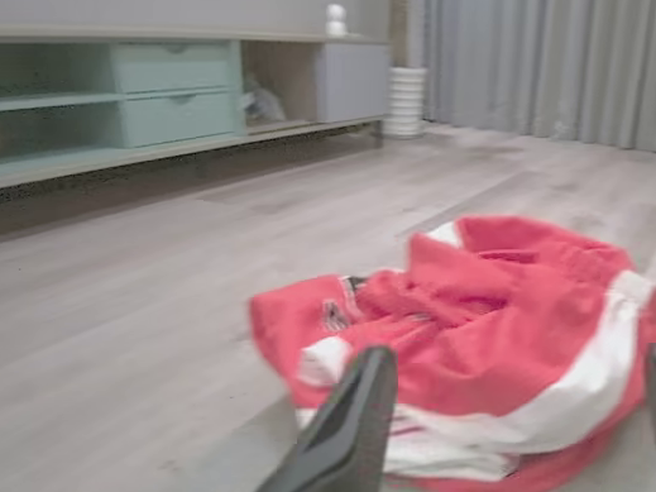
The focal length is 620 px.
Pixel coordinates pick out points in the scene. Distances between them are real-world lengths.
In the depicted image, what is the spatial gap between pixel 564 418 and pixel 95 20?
235.2 centimetres

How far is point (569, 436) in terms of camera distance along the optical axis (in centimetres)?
24.8

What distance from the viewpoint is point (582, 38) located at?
351.4cm

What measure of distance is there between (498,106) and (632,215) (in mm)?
1989

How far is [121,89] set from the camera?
2039 mm

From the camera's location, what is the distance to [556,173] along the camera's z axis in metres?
2.72

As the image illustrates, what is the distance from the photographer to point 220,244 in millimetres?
1820

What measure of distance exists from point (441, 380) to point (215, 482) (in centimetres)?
12.7

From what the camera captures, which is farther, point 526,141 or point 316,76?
point 526,141

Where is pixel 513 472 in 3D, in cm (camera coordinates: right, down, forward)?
(8.2, 10.4, 26.5)

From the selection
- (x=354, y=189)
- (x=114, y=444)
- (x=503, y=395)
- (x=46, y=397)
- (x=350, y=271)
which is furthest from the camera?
(x=354, y=189)

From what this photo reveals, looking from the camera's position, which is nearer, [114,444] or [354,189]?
[114,444]

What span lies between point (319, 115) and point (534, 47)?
5.483 ft

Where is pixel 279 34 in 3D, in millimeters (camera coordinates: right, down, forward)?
(-154, -774, 2525)

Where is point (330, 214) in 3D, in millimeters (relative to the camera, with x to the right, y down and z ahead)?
(16, -100, 2102)

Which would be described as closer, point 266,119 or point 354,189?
point 354,189

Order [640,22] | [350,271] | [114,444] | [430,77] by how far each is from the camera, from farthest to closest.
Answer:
[430,77] → [640,22] → [350,271] → [114,444]

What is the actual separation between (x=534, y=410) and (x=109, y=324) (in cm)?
124.1

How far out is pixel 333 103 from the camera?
2.82 metres

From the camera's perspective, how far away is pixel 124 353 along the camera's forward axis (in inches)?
49.44

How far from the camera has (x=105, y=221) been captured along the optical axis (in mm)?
2023

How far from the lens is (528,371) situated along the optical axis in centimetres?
24.6

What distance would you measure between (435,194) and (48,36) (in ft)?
3.97
